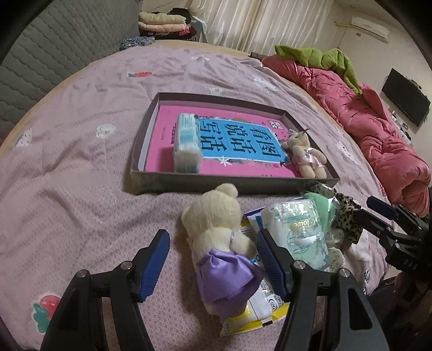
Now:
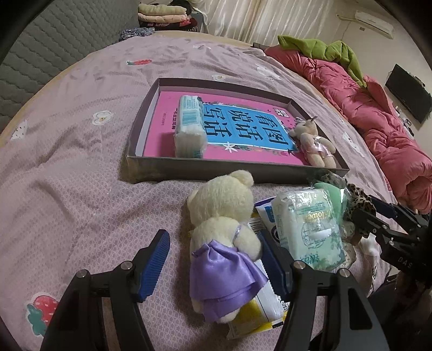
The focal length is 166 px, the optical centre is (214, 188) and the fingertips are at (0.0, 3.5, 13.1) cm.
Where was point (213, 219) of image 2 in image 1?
[208, 231]
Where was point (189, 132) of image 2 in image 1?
[186, 151]
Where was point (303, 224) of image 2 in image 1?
[289, 231]
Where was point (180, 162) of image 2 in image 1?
[178, 177]
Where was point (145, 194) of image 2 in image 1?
[147, 205]
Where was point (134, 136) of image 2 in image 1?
[136, 152]
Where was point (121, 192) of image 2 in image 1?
[126, 202]
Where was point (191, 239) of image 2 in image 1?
[192, 251]
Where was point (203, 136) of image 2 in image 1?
[199, 154]
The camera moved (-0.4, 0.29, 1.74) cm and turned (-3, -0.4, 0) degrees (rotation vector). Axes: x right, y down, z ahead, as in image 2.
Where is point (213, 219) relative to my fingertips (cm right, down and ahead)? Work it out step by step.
In image 1: (208, 231)
Lens distortion: small
Corrected for the turn = (208, 231) rotated by (3, 0.4, 0) degrees = (209, 222)
Disparity in x = 209 - 213 = -4 px, too small to triangulate
Depth ≈ 10.8 cm
Right of the camera = (x - centre x) · depth / focal length = (213 - 214) · 10.8 / 166 = -0.1 cm
Down from the camera = (y - centre y) · depth / focal length = (219 - 188) · 10.8 / 166 = 2.0 cm
Offset = (right, down, depth) - fingertips = (-0.1, 2.0, 10.8) - (0.0, 3.5, 13.1) = (-0.1, -1.5, -2.3) cm
If I closed now, would that point be between the fingertips? no
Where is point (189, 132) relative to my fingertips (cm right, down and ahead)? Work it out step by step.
In image 1: (186, 151)
Lens distortion: small
Corrected for the turn = (186, 151) rotated by (3, 0.4, 0) degrees = (187, 142)
Disparity in y = 142 - 132 = 10 px
Pixels from centre = 142 - 188 = -46 px
Depth = (focal length · move down - pixels from centre · move ahead) / disparity = (166 · 0.29 - (-46) · 1.74) / 10 = (48.14 - (-80.04)) / 10 = 128.18 / 10 = 12.8 cm
Right of the camera ≈ -2.0 cm
Down from the camera ≈ -4.5 cm
Offset = (right, down, depth) - fingertips = (-2.0, -4.5, 12.8) - (0.0, 3.5, 13.1) = (-2.0, -8.0, -0.3) cm
If I closed now, would that point be between the fingertips? no
